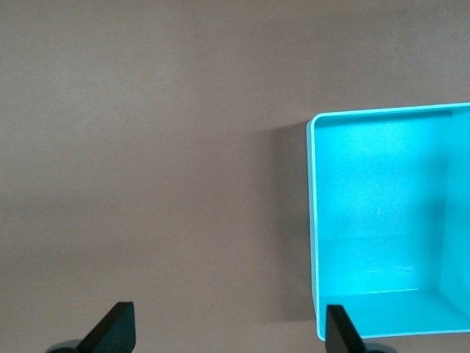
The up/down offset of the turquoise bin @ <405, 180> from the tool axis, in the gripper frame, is 37 millimeters up.
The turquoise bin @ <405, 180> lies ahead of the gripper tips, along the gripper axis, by 356 millimeters.
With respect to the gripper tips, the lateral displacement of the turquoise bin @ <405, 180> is 253 millimeters to the right.
